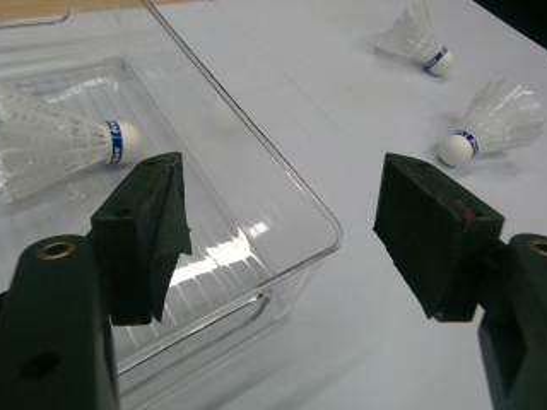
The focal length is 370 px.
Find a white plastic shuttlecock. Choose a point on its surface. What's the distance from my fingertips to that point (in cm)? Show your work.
Where the fingertips would meet: pixel (280, 189), depth: about 10.8 cm
White plastic shuttlecock: pixel (501, 123), depth: about 29.8 cm
Ahead = object depth - fingertip depth = 29.8 - 10.8 = 19.0 cm
Right of the fingertips: about 18.8 cm
Down from the fingertips: about -6.1 cm
Total distance = sqrt(ahead^2 + right^2 + down^2) = sqrt(19.0^2 + 18.8^2 + (-6.1)^2) = 27.4 cm
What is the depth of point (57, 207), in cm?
21.5
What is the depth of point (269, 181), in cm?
18.0
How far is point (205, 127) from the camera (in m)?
0.282
